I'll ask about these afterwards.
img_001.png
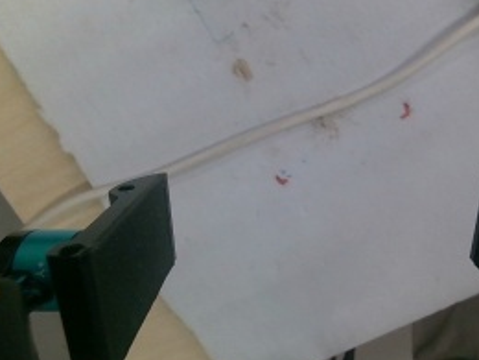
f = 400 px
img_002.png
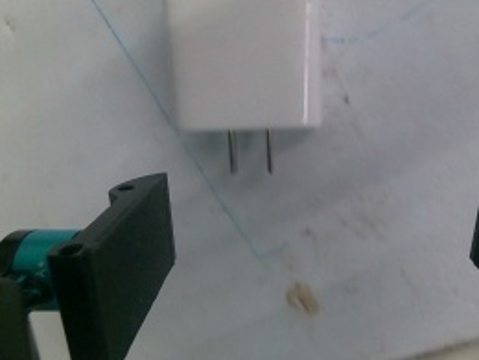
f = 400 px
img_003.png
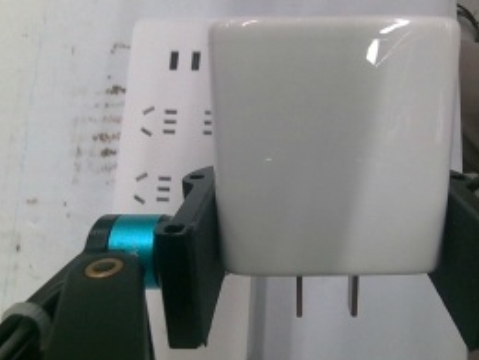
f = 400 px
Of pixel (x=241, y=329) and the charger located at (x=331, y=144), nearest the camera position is the charger located at (x=331, y=144).
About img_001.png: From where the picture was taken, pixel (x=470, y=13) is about 0.238 meters away.
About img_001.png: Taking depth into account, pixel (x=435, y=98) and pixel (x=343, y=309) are 0.165 meters apart.
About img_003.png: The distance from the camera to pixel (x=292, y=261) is 0.092 meters.
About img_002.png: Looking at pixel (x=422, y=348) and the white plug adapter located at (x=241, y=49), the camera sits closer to the white plug adapter located at (x=241, y=49).
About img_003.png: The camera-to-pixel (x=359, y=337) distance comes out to 0.238 meters.
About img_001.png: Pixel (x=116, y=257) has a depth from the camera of 0.080 meters.
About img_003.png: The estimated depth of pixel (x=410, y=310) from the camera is 0.236 meters.
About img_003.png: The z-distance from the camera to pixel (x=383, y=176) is 0.084 meters.
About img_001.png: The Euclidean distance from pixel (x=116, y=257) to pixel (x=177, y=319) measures 0.267 meters.
